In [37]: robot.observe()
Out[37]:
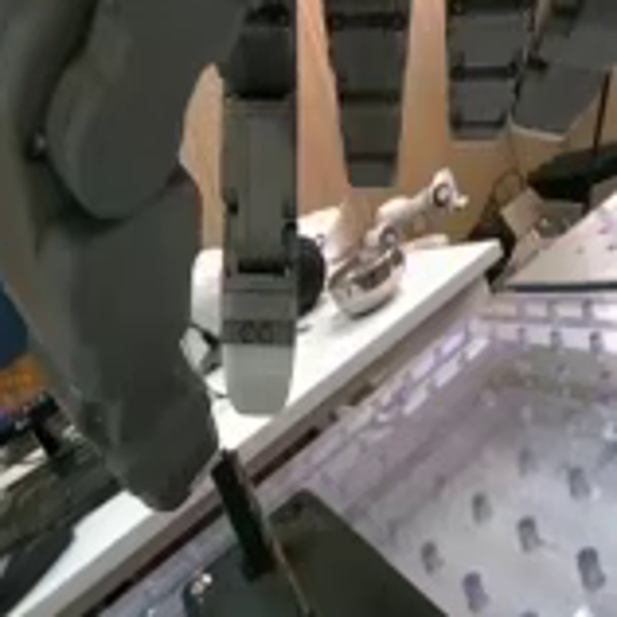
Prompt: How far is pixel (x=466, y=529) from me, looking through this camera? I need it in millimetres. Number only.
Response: 192

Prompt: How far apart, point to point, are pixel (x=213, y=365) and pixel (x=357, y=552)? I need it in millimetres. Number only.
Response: 785

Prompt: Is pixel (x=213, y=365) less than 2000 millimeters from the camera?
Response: Yes

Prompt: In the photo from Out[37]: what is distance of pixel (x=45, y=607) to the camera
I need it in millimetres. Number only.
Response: 517

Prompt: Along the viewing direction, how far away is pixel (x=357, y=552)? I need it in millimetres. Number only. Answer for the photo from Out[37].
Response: 197

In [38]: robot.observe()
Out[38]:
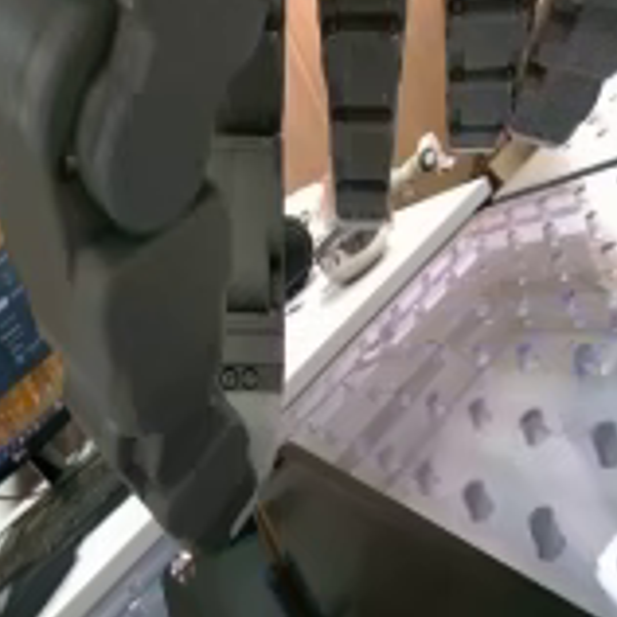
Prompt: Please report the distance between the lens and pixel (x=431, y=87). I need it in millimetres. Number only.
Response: 3018

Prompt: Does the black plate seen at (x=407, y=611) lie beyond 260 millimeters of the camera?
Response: No

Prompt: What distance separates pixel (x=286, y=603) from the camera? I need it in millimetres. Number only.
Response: 130

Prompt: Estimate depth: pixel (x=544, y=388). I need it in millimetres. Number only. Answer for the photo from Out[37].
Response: 241

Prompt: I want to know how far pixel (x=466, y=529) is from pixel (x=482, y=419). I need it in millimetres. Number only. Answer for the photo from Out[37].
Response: 63

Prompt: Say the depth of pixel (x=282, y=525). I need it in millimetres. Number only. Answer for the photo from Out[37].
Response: 243

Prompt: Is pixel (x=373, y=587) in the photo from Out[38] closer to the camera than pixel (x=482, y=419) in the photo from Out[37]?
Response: Yes

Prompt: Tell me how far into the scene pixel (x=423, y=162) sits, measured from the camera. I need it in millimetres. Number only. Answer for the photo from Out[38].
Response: 2657

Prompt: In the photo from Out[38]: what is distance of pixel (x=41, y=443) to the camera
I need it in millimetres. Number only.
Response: 830

